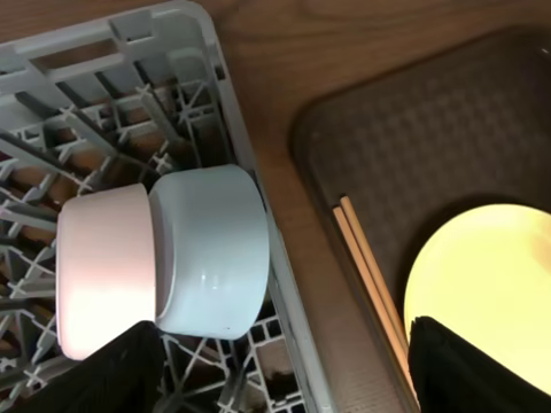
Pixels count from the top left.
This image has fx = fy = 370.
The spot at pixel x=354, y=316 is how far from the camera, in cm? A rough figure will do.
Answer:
about 32 cm
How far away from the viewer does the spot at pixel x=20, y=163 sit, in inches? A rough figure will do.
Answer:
about 13 in
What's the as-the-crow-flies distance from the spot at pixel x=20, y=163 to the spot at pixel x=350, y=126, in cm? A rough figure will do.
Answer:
about 29 cm
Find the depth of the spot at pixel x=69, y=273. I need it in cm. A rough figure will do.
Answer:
about 19 cm
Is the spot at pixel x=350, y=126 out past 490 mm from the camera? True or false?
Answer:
false
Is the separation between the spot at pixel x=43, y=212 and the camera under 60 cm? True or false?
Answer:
true
